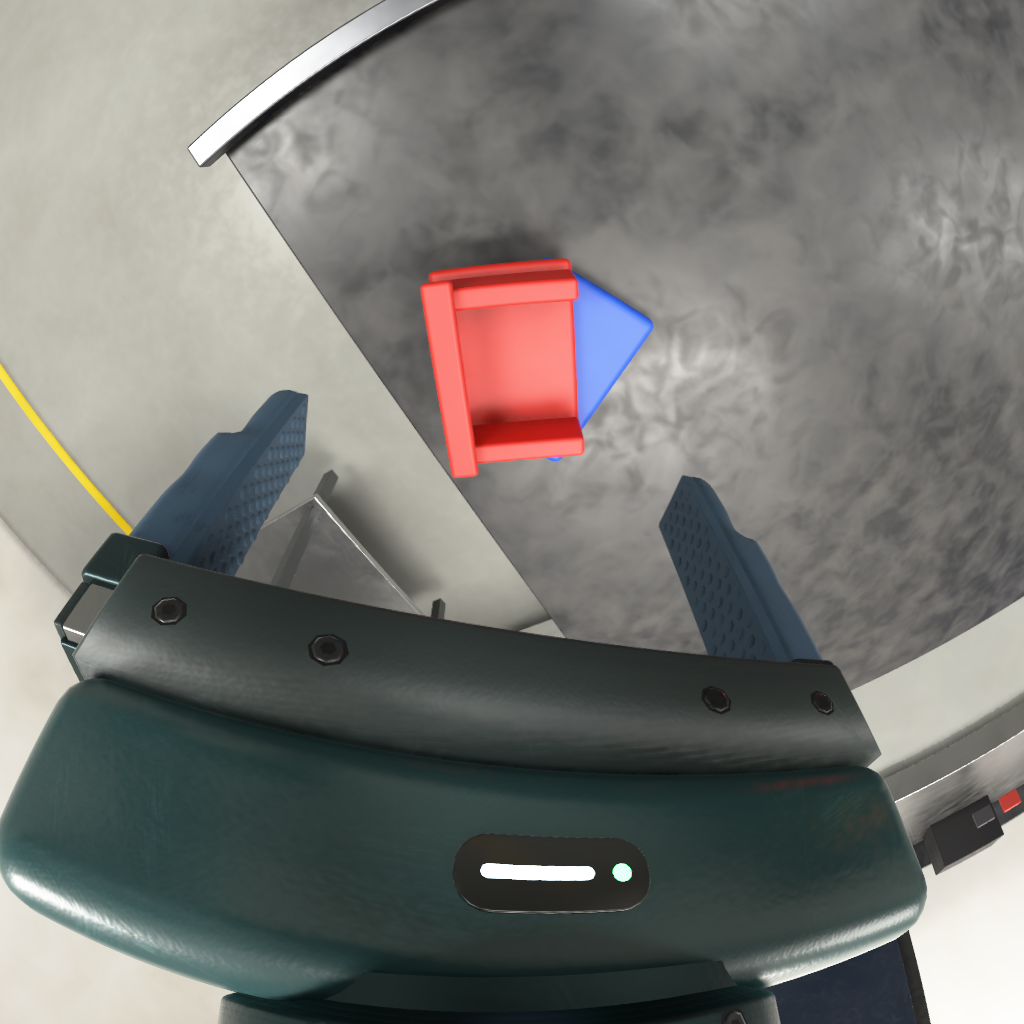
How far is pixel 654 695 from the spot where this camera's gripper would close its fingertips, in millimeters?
98

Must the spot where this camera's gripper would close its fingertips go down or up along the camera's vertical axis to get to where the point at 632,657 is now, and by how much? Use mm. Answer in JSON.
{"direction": "down", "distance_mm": 34}

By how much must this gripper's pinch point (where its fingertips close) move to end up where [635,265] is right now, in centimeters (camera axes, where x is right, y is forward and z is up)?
(8.7, 17.2, 15.1)

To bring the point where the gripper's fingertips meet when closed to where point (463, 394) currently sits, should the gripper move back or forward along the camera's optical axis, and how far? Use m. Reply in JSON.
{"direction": "forward", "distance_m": 0.164}

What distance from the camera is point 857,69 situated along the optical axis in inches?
8.72

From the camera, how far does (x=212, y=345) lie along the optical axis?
1.178 metres

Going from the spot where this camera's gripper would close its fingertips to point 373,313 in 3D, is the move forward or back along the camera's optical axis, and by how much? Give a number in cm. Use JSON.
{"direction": "forward", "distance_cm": 19.1}

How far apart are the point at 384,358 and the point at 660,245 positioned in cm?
20.7

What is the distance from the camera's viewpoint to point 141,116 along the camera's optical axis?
0.801 metres

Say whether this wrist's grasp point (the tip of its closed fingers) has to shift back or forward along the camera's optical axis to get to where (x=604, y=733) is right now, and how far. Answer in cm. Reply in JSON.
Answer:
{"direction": "back", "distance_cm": 9.4}

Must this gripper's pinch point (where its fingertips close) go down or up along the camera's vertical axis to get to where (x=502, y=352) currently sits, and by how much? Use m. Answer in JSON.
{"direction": "up", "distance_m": 0.091}

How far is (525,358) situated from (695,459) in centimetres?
16.8

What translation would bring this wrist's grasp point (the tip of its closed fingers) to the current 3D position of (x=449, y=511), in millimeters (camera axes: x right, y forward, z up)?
(-171, 1341, -13)

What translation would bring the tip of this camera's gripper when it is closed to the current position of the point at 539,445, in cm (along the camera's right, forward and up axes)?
(2.3, 19.1, 2.9)

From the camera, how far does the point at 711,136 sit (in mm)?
268

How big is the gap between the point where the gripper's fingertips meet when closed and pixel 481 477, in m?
0.273

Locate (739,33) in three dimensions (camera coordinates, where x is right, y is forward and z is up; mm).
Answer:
(146, 221, 307)

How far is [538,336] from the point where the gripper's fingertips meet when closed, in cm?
20.8

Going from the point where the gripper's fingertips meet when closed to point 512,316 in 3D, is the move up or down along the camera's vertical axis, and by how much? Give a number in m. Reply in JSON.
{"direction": "up", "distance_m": 0.111}

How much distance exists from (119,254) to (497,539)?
133.4 centimetres
